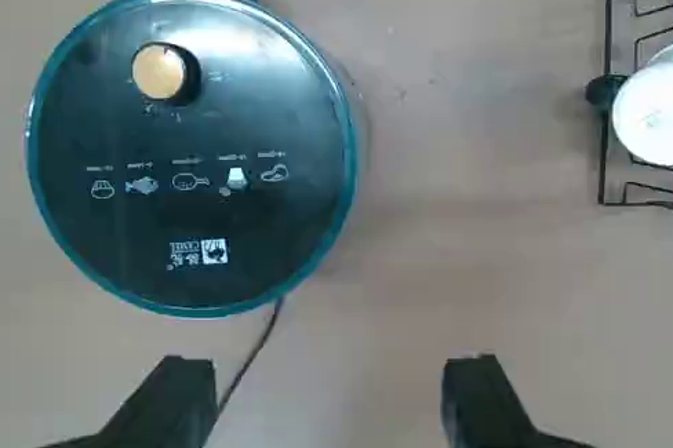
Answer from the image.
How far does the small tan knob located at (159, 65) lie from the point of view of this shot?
30.5 cm, roughly.
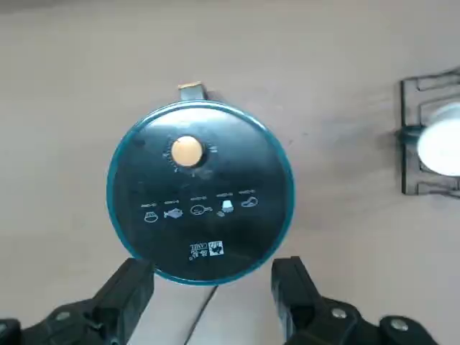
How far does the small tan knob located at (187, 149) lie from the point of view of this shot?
27.9 cm, roughly.
